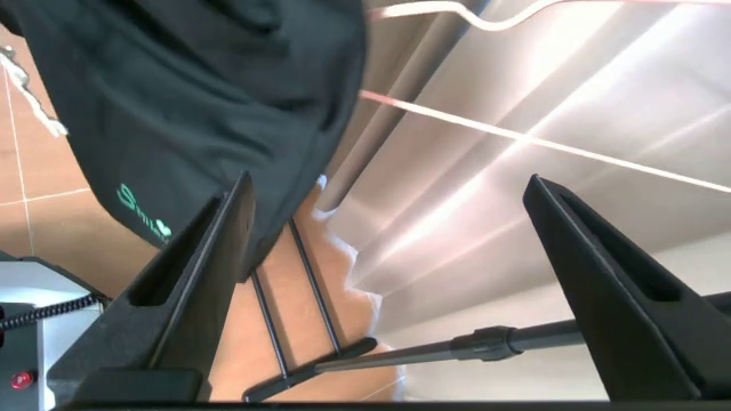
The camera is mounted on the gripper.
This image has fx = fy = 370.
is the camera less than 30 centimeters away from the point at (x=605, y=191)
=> no
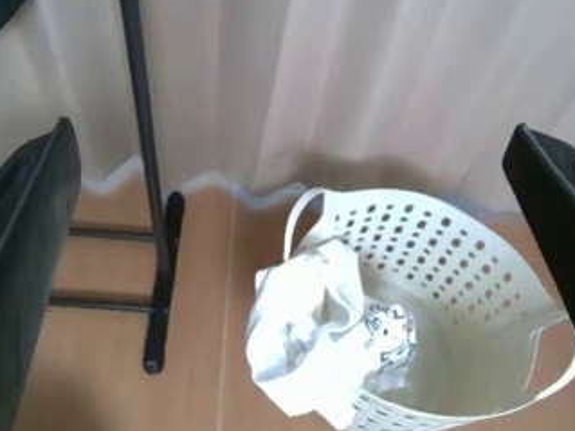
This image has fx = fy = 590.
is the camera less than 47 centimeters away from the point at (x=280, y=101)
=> no
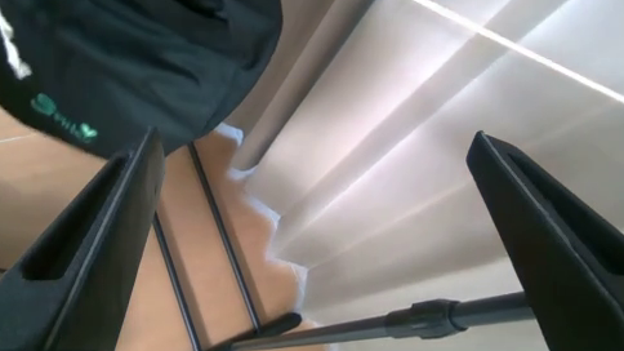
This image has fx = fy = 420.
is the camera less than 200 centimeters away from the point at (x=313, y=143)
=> yes
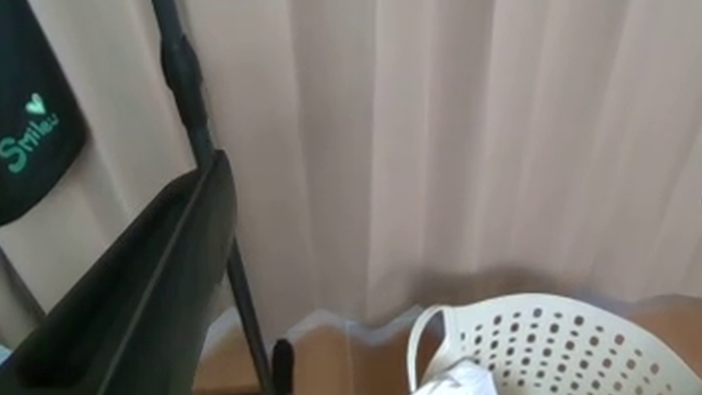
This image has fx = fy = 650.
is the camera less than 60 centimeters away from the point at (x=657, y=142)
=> no
